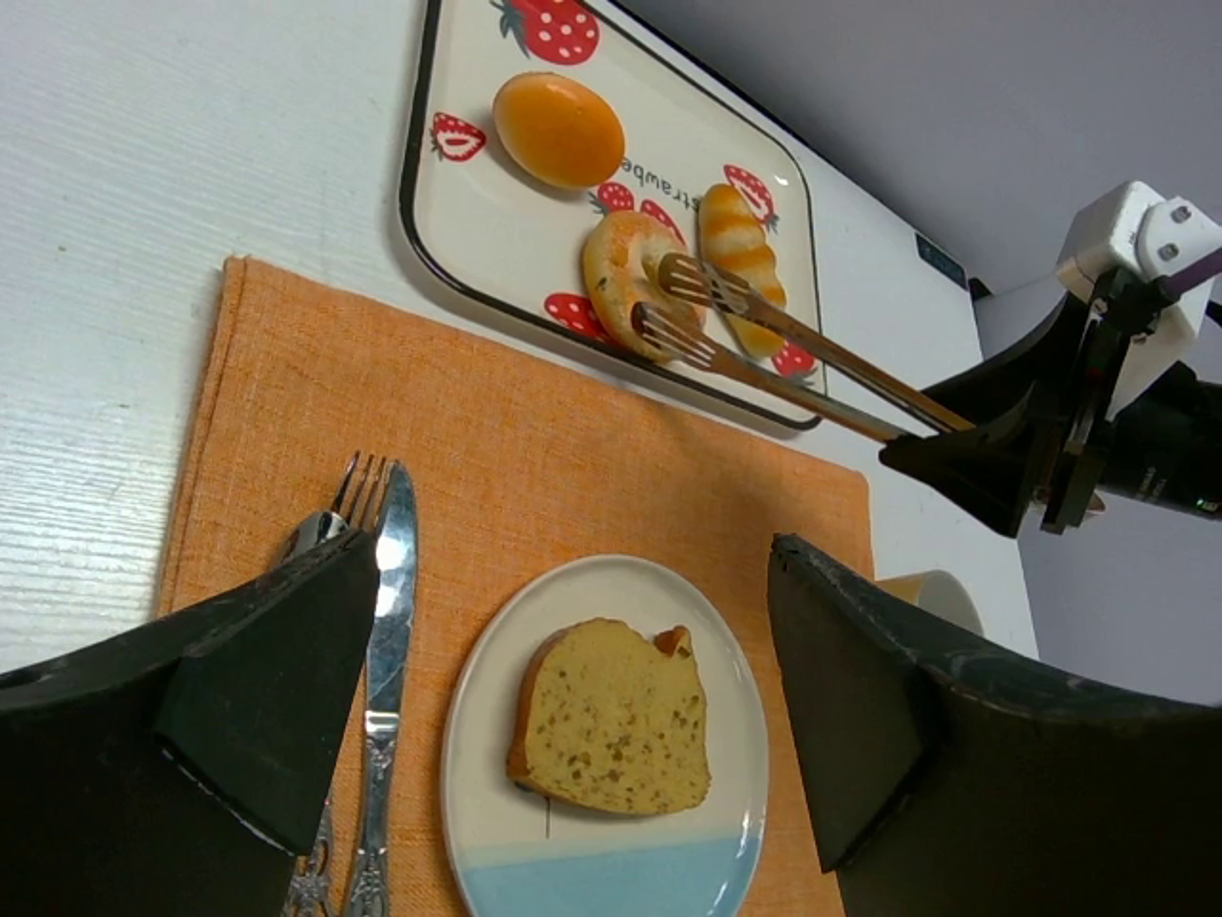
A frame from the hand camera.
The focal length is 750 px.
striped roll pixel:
(x=736, y=237)
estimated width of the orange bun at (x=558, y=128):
78 millimeters
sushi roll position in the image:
Sushi roll not visible
